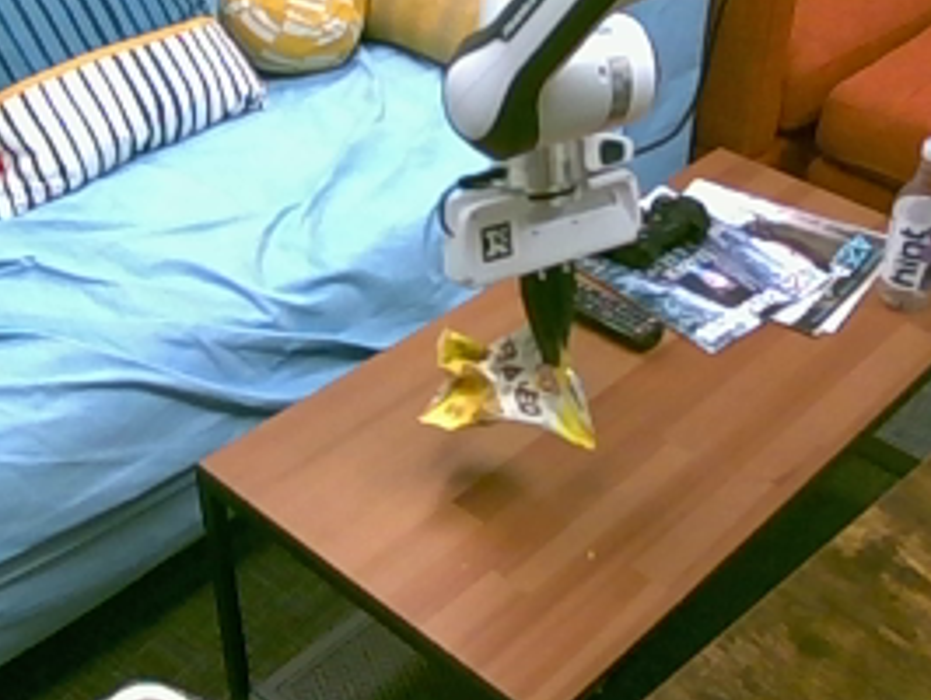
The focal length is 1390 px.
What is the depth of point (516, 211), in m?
1.207
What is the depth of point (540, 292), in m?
1.248
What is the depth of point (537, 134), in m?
1.063
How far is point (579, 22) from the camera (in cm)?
97.1
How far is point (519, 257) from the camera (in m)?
1.218
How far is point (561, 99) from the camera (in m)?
1.060
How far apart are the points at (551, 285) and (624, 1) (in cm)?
35.2
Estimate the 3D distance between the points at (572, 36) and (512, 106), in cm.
8.1
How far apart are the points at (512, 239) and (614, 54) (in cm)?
20.0
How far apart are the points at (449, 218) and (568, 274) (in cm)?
13.7
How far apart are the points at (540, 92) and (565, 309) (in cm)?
28.9
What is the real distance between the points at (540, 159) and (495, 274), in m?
0.107
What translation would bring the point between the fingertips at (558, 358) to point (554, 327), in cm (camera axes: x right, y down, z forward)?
-0.5, -2.9, -2.3
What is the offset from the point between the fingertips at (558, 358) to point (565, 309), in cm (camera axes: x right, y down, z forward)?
0.5, -4.5, -2.1
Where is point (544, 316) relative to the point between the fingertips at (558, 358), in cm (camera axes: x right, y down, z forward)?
-1.4, -3.9, -3.0
